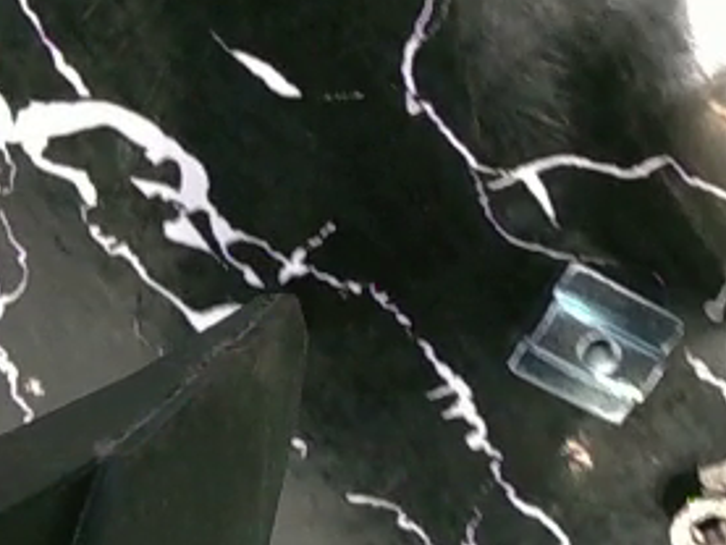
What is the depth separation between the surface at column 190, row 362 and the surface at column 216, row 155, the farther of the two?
0.032 meters
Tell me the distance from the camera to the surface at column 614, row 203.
0.147 meters
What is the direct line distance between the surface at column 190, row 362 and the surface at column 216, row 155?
0.041 meters
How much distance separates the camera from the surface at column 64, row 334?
0.163 meters
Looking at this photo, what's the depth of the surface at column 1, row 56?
0.148 meters
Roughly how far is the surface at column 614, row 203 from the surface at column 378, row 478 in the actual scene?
0.058 meters
